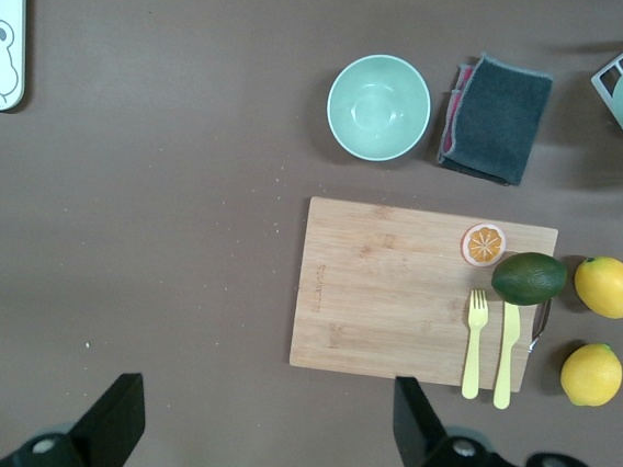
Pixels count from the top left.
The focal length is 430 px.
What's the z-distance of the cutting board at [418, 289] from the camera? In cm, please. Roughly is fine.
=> That's 57 centimetres.
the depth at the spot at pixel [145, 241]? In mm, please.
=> It's about 576 millimetres away.
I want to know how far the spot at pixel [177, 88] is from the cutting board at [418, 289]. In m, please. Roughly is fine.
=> It comes to 0.41 metres.
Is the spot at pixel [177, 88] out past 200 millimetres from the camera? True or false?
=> True.
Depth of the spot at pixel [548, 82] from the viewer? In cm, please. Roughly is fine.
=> 53 centimetres from the camera.
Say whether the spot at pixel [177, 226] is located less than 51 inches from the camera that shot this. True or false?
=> True.
